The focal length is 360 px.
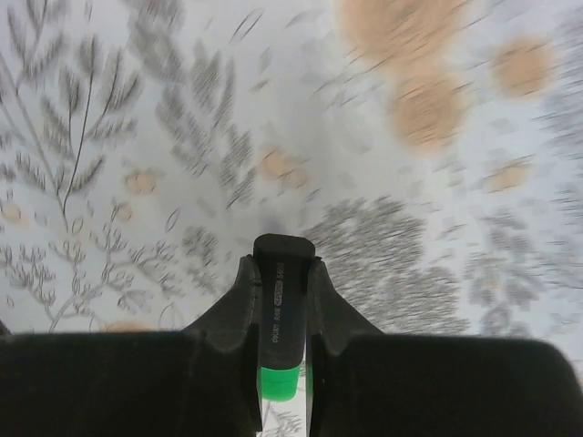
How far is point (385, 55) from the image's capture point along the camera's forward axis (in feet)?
0.45

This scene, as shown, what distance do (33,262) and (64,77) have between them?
99mm

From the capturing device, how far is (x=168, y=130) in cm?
15.2

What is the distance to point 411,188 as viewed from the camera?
0.16m

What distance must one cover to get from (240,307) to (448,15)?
0.419 ft

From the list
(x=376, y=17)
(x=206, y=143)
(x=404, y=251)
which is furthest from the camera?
(x=404, y=251)

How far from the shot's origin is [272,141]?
154mm

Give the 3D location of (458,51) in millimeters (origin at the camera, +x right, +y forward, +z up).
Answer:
(64, 137, 66)

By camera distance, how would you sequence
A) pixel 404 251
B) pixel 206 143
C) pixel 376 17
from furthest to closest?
pixel 404 251 → pixel 206 143 → pixel 376 17

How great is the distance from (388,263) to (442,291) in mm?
36

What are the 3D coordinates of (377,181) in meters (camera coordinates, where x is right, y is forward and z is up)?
(0.039, 0.162, 0.018)

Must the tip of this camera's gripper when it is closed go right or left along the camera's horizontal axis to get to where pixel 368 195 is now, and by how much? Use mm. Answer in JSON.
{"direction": "right", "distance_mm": 37}

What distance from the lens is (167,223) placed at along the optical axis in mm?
172

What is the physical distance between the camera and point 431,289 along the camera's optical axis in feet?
0.62

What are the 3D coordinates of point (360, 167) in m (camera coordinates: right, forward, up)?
(0.030, 0.159, 0.025)

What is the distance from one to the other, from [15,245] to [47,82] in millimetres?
87

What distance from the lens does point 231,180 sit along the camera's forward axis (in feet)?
0.53

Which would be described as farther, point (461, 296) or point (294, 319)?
point (461, 296)

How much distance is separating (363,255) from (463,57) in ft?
0.32

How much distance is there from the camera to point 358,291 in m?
0.19

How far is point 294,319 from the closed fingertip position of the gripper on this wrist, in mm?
23

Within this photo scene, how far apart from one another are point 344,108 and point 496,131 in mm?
66

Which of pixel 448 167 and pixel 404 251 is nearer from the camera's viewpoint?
pixel 448 167

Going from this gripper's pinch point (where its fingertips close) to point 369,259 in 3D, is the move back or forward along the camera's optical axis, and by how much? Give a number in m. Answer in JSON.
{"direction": "forward", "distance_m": 0.032}

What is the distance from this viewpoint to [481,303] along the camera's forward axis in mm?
194

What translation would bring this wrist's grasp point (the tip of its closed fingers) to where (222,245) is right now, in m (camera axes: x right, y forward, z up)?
(-0.033, 0.028, 0.008)
